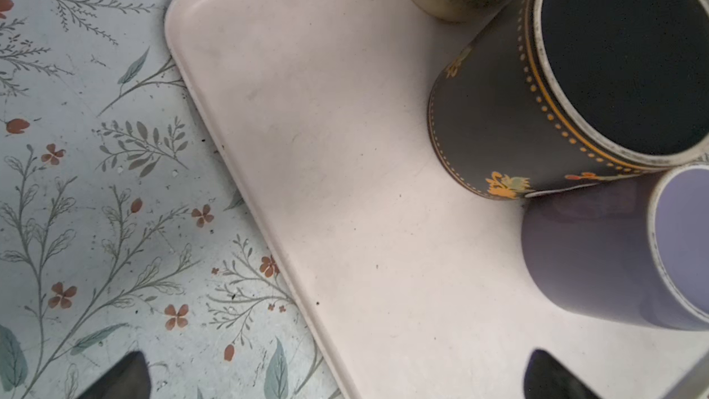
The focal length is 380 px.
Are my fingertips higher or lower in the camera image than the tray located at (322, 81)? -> lower
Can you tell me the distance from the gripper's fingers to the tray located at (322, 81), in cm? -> around 19 cm
